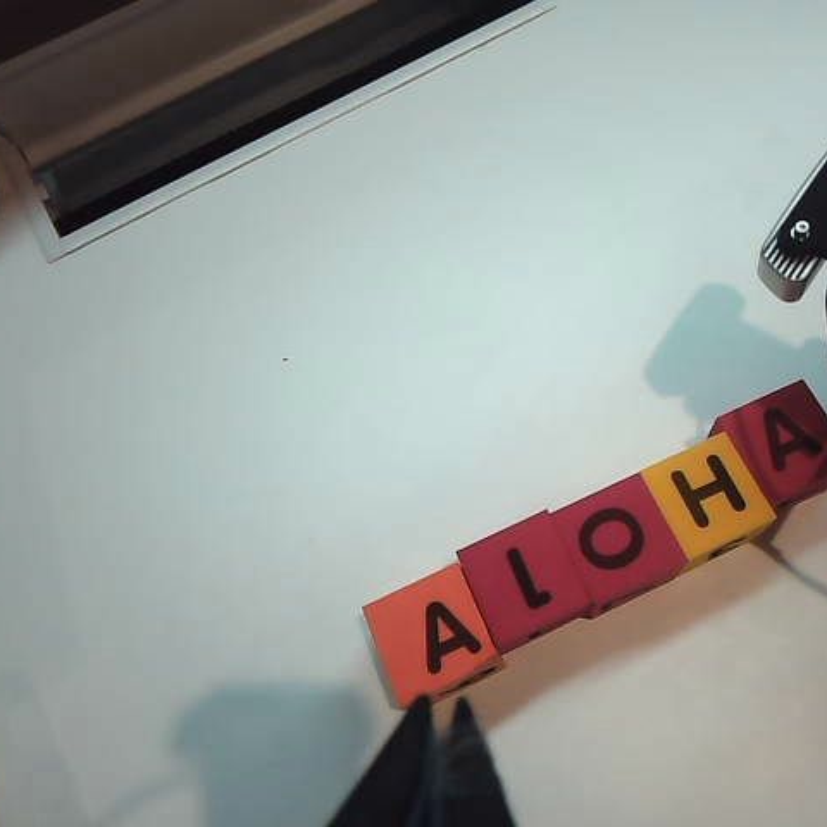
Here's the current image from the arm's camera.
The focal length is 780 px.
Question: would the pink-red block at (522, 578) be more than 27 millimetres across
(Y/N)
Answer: Y

